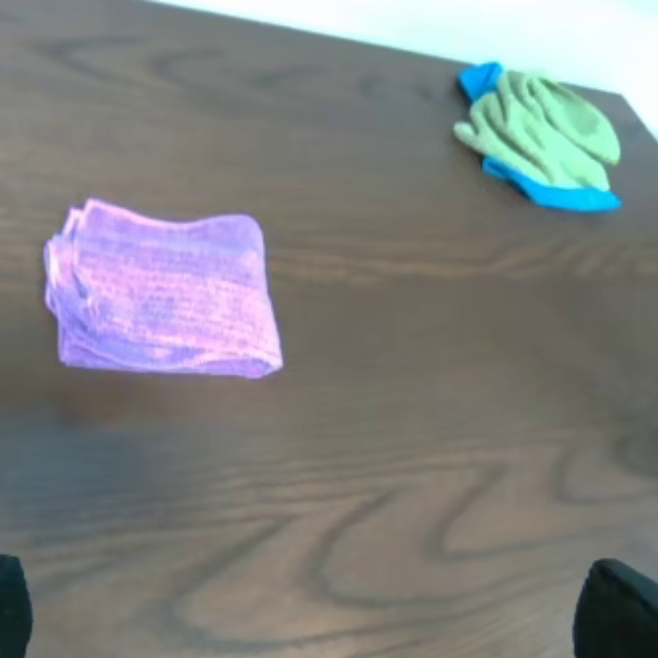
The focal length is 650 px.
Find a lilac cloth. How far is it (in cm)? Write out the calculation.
Location: (156, 298)
Opposite edges: (47, 282), (268, 294)
Size in the image = sqrt((268 - 47)**2 + (294 - 282)**2) = 221 px
Physical size ~ 14.2 cm
Depth = focal length * physical size / size in the image = 650 * 14.2 / 221 = 41.8 cm
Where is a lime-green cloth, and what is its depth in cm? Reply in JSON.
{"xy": [537, 128], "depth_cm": 72.4}
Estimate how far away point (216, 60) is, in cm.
62.9
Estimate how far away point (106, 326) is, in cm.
37.5
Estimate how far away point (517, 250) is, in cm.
66.8
